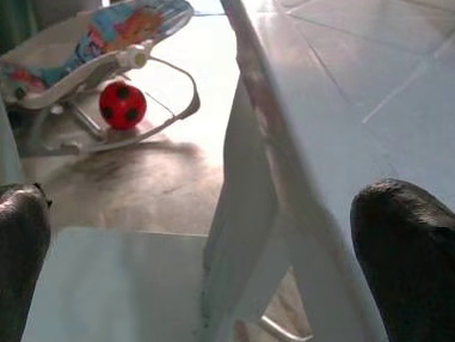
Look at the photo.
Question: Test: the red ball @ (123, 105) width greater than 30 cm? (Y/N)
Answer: N

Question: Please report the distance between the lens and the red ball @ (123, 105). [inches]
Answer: 57.3 in

